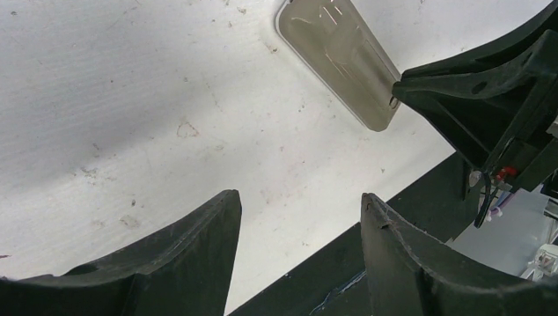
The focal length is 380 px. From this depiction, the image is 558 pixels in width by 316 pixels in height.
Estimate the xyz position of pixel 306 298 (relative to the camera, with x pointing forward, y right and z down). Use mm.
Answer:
(335, 25, 124)

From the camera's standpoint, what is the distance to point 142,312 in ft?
0.22

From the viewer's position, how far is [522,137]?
17.3cm

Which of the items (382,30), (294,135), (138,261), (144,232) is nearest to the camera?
(138,261)

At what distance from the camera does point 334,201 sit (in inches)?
12.54

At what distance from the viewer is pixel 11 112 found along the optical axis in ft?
0.56

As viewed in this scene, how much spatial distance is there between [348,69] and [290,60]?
41mm

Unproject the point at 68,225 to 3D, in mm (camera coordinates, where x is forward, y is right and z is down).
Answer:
(200, -105, 34)

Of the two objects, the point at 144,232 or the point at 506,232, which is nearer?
the point at 144,232

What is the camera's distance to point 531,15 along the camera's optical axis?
17.09 inches

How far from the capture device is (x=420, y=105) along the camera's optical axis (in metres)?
0.24

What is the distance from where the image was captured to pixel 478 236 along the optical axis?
21.26 inches

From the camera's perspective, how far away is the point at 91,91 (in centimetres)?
18.7

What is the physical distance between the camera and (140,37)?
0.19 metres

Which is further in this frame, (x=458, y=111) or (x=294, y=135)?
(x=294, y=135)

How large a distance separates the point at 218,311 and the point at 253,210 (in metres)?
0.15

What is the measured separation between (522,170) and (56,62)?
0.23 metres

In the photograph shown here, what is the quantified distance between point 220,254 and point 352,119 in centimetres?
20.7

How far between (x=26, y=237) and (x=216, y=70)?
4.90 inches

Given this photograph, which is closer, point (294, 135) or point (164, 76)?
point (164, 76)

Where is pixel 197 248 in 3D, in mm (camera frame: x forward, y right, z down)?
(97, -20, 22)

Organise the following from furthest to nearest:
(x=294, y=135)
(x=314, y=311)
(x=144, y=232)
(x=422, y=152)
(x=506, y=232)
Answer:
(x=506, y=232) > (x=422, y=152) > (x=314, y=311) > (x=294, y=135) > (x=144, y=232)

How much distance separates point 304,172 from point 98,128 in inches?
5.68
